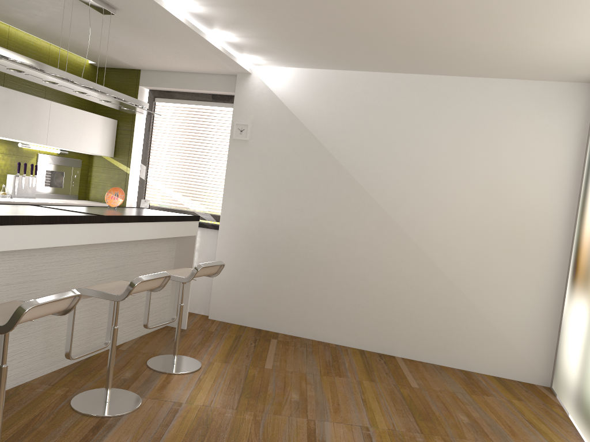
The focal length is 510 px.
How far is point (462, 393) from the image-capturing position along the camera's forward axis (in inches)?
165

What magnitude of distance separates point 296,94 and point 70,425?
12.0 ft

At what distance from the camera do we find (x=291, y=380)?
13.2 ft

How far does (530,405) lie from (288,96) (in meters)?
3.60

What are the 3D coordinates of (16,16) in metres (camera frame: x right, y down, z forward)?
(-2.38, -1.75, 4.36)

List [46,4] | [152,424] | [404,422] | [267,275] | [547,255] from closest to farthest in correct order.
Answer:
[152,424], [404,422], [46,4], [547,255], [267,275]

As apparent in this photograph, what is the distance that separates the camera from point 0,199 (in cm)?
449

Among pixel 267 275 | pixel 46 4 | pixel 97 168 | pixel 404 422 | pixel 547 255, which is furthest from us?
pixel 97 168

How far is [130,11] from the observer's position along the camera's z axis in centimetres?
386

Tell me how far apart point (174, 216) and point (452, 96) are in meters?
2.82

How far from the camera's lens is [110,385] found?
320cm

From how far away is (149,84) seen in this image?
5.86 meters

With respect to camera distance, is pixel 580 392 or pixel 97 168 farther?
pixel 97 168

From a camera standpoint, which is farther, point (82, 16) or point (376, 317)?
point (376, 317)

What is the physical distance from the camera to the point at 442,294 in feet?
16.0

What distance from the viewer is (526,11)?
10.4 ft

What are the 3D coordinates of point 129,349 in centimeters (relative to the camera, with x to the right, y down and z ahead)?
(-138, 107, 426)

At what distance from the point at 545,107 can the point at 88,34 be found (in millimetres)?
4194

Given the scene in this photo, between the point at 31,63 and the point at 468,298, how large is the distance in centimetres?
405

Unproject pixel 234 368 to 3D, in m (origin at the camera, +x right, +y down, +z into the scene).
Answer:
(-0.49, 1.19, 4.11)

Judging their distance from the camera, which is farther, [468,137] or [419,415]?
[468,137]

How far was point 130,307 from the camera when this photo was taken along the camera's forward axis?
14.5 feet

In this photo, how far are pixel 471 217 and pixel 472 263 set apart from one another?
1.44ft
